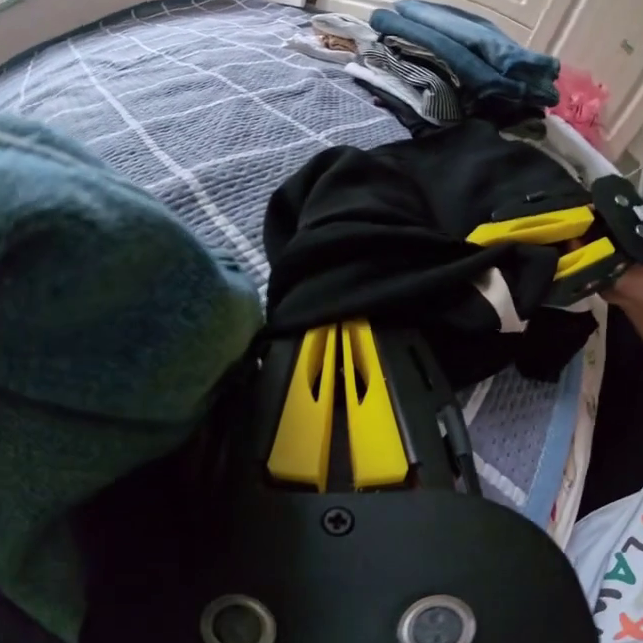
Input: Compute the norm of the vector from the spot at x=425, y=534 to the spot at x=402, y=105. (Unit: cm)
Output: About 52.9 cm, straight-line.
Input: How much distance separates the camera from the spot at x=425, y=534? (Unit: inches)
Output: Looks like 1.7 in.
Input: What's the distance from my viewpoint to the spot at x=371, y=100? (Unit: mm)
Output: Somewhere near 417 mm.
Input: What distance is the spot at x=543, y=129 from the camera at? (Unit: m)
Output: Roughly 0.376 m.
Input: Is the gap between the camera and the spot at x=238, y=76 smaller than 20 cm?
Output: no
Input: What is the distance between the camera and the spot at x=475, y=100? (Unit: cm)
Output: About 27.7 cm.
